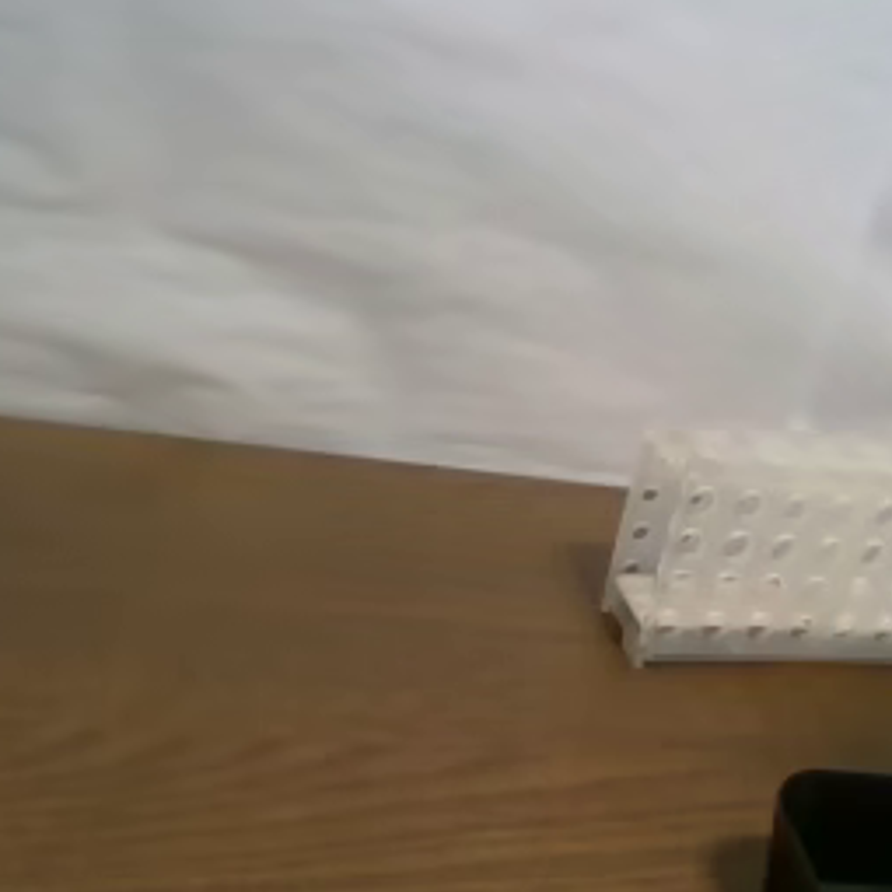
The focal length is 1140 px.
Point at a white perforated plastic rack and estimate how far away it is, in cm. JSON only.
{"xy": [816, 547], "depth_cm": 49.3}
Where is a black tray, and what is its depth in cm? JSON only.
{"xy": [879, 837], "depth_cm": 38.2}
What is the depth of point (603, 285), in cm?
59.9
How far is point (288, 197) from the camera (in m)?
0.56
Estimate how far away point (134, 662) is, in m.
0.44
